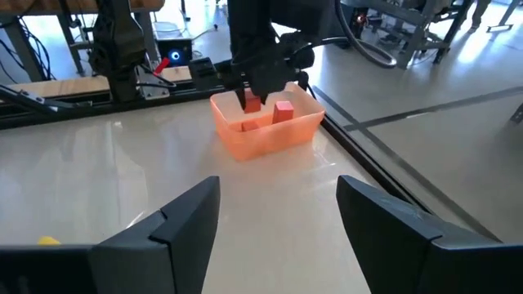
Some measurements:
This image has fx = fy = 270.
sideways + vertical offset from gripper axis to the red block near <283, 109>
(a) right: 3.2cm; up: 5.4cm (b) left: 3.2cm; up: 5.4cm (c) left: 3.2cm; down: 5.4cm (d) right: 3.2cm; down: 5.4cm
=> (d)
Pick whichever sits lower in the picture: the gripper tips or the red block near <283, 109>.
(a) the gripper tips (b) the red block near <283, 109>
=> (a)
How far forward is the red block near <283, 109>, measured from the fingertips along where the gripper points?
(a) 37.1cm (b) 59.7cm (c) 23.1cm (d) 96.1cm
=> (a)
